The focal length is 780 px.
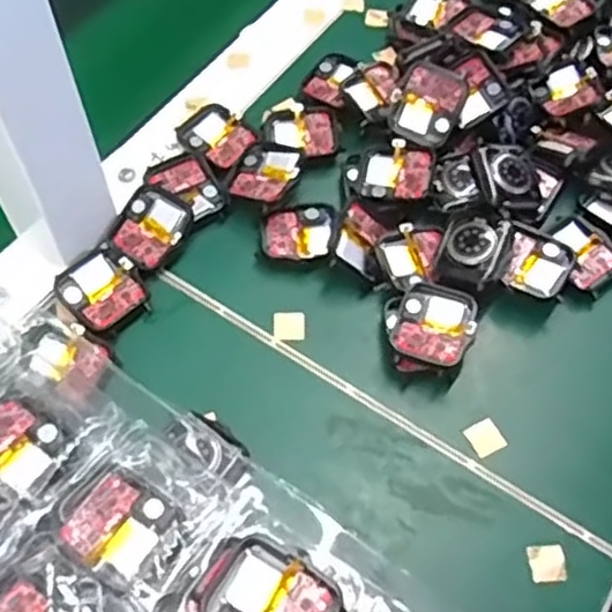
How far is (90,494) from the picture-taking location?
30.1cm

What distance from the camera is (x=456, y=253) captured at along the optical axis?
0.401 meters

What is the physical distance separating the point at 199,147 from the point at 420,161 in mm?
129

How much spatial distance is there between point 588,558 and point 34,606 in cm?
23.2

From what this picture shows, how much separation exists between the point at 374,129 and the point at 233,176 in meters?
0.090

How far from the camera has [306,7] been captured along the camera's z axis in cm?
52.5

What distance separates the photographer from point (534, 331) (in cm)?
41.1

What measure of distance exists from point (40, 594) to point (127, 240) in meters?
0.194

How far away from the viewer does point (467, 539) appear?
35.4 centimetres

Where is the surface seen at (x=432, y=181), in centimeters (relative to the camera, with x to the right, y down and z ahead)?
(7.0, -6.9, 43.0)

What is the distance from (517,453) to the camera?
0.373m

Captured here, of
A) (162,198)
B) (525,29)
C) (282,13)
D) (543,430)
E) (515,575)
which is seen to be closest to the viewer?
(515,575)

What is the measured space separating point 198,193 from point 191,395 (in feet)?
0.391

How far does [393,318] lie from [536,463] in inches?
3.81

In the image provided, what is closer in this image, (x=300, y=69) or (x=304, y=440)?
(x=304, y=440)

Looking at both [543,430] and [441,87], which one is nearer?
[543,430]

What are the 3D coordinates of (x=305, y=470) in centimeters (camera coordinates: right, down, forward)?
(0.0, 7.6, 36.3)

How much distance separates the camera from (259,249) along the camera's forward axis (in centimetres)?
42.3

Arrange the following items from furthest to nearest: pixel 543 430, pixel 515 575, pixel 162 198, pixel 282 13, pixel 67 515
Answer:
pixel 282 13 > pixel 162 198 > pixel 543 430 > pixel 515 575 > pixel 67 515

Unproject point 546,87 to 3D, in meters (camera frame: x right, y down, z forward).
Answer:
(0.148, -0.135, 0.473)

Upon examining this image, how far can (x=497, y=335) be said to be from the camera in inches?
15.99

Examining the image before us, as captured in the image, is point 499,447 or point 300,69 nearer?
point 499,447

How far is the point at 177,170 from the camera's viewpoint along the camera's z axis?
0.441 metres
